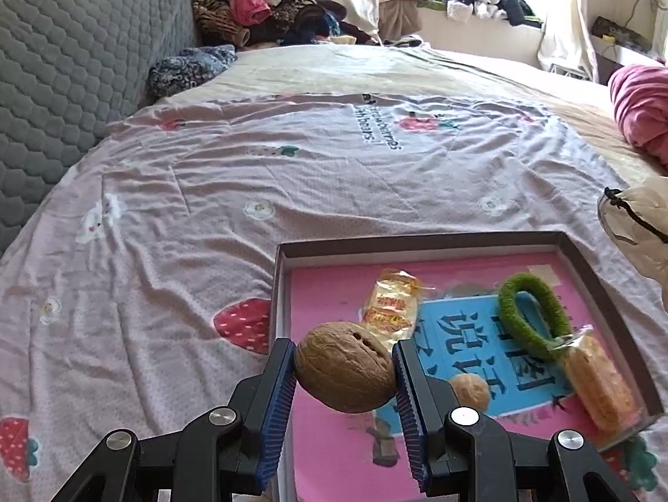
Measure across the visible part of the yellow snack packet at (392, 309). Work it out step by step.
Actual size ~ 4.1 cm
Endpoints: (369, 298), (415, 321)
Size in the image = sqrt((415 - 369)**2 + (321 - 298)**2) = 51 px
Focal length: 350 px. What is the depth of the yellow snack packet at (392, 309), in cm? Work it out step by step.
Distance from the camera = focal length * actual size / size in the image = 350 * 4.1 / 51 = 28.1 cm
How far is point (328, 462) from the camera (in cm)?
20.9
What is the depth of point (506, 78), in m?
1.036
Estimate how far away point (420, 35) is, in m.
2.356
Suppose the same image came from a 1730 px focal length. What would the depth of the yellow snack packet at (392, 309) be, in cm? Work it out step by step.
Distance from the camera = focal length * actual size / size in the image = 1730 * 4.1 / 51 = 139.1 cm
